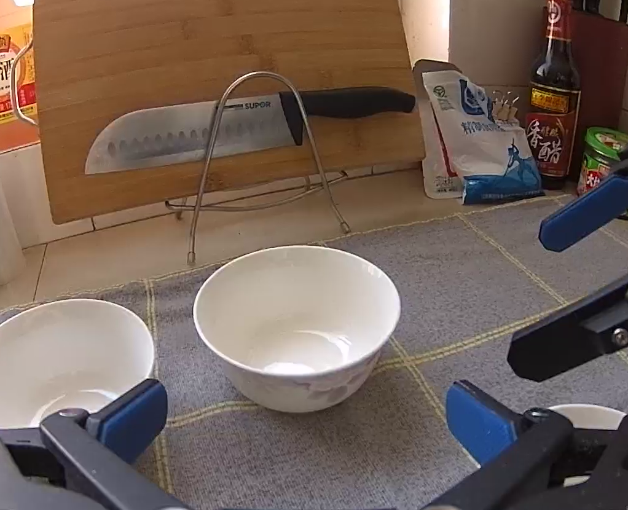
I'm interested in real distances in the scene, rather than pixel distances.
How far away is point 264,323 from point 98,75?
25.1cm

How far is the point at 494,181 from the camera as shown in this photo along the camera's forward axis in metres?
0.464

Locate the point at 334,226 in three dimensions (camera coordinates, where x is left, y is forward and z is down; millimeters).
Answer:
(-19, 435, -27)

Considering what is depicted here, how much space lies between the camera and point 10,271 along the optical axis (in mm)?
367

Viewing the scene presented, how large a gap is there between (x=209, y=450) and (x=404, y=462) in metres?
0.101

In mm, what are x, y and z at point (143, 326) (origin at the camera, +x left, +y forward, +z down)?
(90, 227, 37)

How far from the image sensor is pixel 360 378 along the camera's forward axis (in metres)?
0.226

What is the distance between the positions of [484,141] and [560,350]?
401mm

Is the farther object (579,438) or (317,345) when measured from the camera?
(317,345)

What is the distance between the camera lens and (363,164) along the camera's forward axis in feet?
1.404

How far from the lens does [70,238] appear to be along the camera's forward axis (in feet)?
1.423

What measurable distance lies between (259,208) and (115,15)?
8.85 inches

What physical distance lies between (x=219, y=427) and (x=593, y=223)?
0.220 metres

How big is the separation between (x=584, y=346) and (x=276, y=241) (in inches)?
12.64

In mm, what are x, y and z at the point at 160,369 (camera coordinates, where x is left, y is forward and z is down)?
(97, 272, 72)

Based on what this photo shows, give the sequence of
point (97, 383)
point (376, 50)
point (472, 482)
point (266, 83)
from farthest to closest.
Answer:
point (376, 50)
point (266, 83)
point (97, 383)
point (472, 482)

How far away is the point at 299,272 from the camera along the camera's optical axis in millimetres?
290

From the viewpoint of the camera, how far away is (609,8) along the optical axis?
1.555ft

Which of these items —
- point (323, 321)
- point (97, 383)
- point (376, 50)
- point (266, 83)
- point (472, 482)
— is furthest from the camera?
point (376, 50)

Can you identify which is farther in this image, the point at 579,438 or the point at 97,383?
the point at 97,383

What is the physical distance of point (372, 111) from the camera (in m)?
0.407

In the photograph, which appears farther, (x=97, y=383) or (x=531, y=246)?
(x=531, y=246)

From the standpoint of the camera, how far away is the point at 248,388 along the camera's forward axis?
0.715 ft
